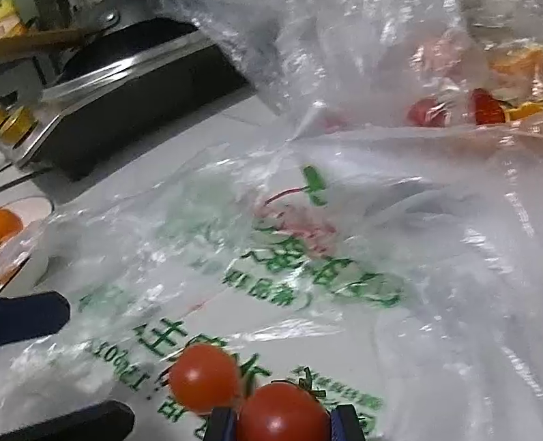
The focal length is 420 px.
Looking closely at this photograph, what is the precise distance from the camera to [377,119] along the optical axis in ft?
0.919

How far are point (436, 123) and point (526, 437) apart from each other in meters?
0.205

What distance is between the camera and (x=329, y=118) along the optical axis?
0.705ft

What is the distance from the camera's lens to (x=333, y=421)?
106 millimetres

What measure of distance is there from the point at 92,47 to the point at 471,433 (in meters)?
0.589

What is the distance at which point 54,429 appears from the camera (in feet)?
0.314

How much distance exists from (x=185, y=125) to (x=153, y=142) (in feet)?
0.139

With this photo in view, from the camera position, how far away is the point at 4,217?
0.285 m

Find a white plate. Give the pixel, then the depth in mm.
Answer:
(31, 208), 314 mm

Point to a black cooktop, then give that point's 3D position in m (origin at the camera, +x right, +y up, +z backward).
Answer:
(144, 86), at (-0.126, 0.139, -0.399)

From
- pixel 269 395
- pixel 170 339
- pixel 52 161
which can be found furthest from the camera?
pixel 52 161

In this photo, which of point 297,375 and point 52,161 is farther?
point 52,161

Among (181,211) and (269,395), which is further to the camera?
(181,211)

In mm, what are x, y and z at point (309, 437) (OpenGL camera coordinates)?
(10, -58, -102)

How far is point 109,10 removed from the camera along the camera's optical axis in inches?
20.04

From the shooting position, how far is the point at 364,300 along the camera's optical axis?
0.183 m

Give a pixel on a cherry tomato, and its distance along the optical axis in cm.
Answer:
(281,430), 10.2 cm

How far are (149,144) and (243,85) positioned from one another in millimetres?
158

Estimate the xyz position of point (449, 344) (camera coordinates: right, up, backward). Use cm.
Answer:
(6.9, -4.5, -14.5)

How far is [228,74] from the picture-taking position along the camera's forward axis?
484 millimetres
